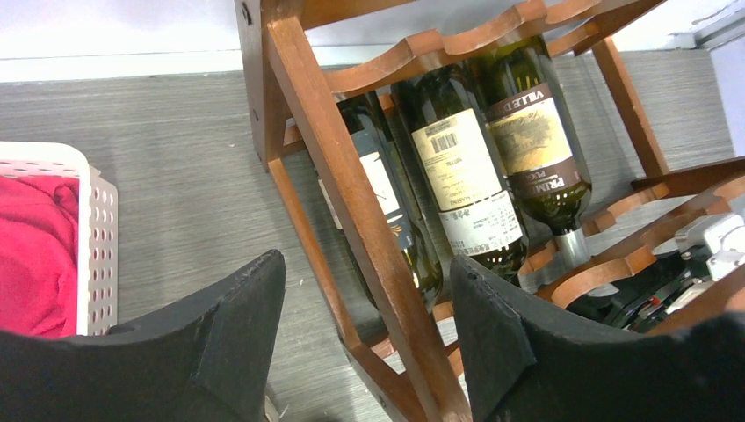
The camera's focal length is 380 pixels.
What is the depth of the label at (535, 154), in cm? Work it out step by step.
Physical size ≈ 9.8 cm
Edge pixels: (515, 95), (549, 193)
Apparent size = √((549 − 515)² + (193 − 95)²) = 104 px
Depth = focal length × physical size / apparent size = 380 × 9.8 / 104 = 35.8 cm
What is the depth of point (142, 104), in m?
0.343
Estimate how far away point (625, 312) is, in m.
0.298
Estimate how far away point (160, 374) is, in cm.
6.3
